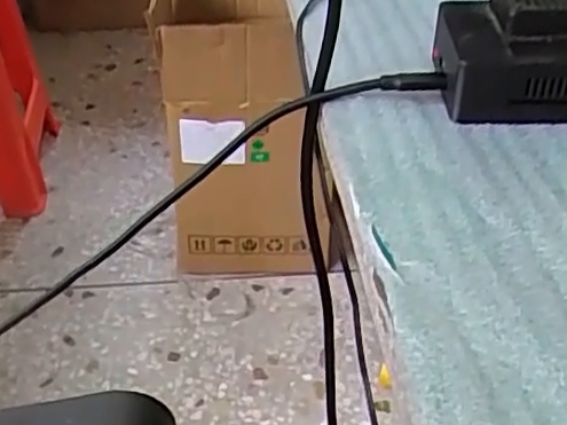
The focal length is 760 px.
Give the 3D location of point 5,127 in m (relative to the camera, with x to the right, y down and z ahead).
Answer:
(-0.582, -0.177, 1.562)

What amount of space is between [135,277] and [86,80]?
3.165 ft

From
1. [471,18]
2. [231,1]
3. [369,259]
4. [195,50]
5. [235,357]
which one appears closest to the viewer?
[369,259]

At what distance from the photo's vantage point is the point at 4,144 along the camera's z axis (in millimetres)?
1569

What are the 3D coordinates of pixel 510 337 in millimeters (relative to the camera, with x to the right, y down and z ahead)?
(75, 41, 261)

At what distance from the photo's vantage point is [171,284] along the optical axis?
4.524 feet

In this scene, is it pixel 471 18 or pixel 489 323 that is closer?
pixel 489 323

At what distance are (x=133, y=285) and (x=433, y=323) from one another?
1181mm

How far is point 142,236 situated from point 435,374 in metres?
1.27

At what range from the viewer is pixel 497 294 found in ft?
0.90

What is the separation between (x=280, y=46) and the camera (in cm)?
106.9

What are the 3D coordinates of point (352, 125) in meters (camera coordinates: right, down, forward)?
(0.033, -0.042, 0.369)

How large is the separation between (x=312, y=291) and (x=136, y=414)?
94.2cm

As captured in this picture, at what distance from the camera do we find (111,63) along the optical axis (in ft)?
7.34

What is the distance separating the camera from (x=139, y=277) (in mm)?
1420

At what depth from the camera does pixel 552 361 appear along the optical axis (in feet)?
0.83

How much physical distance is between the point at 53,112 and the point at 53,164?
276 millimetres

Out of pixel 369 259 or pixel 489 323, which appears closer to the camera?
pixel 489 323

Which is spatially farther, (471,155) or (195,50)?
(195,50)

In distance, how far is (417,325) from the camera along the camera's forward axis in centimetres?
26.3

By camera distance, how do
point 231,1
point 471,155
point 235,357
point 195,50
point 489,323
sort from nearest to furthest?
point 489,323 < point 471,155 < point 195,50 < point 235,357 < point 231,1

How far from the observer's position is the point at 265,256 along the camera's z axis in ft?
4.51
